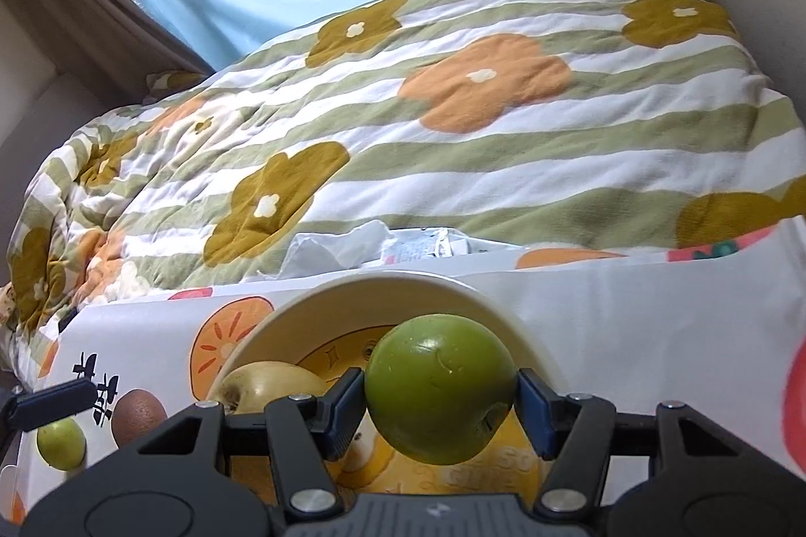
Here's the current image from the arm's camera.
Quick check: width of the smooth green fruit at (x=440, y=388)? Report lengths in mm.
46 mm
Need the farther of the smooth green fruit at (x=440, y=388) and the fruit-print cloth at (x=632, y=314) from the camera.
The farther one is the fruit-print cloth.
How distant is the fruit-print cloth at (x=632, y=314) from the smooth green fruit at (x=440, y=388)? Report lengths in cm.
It comes to 12.9 cm.
